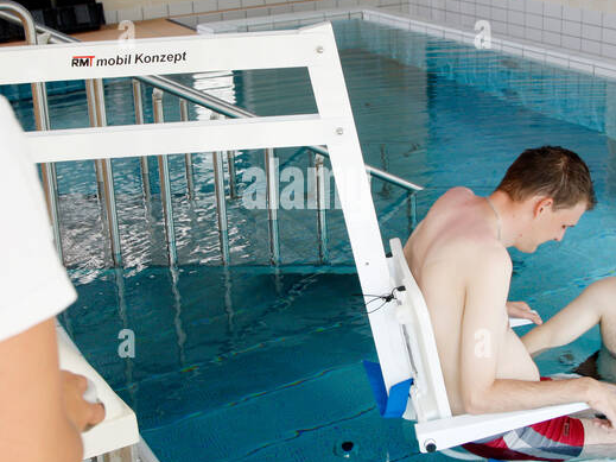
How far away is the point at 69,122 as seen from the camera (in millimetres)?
7110

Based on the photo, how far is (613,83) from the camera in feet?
24.9

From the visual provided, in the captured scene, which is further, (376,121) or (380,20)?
(380,20)

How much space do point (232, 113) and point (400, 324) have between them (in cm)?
145

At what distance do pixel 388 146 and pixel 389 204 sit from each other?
115 cm

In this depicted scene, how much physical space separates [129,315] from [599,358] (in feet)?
6.37

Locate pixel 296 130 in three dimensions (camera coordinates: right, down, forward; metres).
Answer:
(-0.02, -0.21, 2.16)

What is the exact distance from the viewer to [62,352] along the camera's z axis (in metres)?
2.72

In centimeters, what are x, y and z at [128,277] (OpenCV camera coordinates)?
(-79, 20, 453)

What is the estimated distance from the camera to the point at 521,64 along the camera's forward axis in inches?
327

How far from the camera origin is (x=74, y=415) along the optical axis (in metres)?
0.79

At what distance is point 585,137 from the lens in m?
6.37

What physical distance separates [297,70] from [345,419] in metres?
5.45

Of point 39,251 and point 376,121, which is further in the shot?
point 376,121

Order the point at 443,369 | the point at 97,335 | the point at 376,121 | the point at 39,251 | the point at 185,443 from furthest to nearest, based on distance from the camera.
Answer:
the point at 376,121 → the point at 97,335 → the point at 185,443 → the point at 443,369 → the point at 39,251

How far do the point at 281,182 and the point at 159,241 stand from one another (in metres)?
0.81

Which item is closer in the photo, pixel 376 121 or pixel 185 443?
pixel 185 443

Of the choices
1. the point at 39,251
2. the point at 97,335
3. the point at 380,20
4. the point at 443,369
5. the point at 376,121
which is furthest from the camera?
the point at 380,20

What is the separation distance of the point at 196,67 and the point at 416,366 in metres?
0.90

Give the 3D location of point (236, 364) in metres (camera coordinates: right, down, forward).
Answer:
(-0.27, 0.50, 3.85)

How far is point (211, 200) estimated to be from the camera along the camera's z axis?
5.43 meters

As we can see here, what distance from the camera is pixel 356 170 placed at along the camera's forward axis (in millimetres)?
2252

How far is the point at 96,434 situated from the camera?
2.47 m
